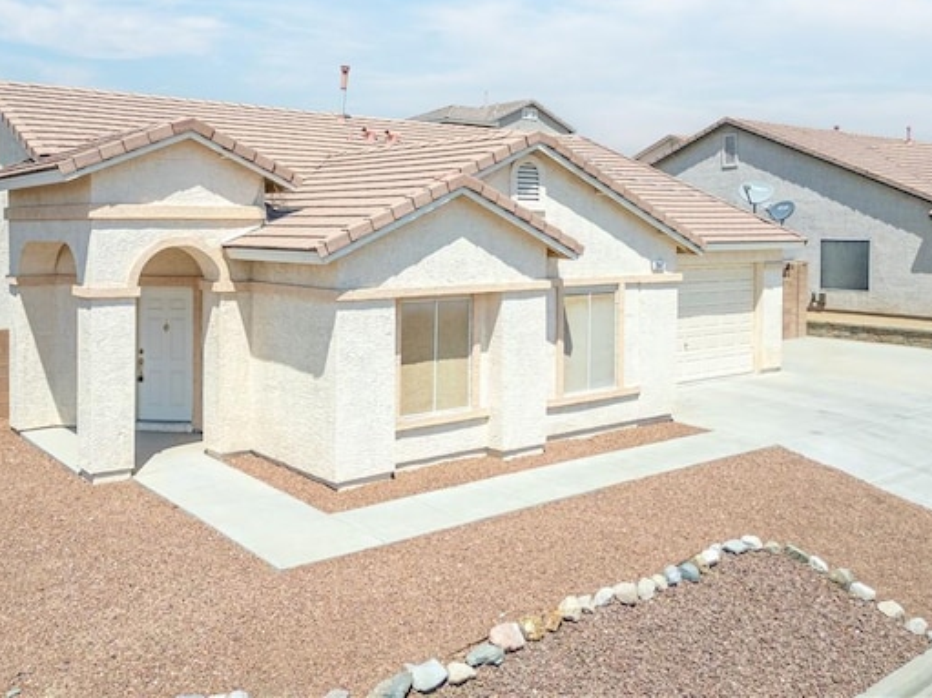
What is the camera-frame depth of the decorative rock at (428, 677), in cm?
640.2
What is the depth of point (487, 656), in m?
6.738
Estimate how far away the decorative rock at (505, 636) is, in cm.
699.6
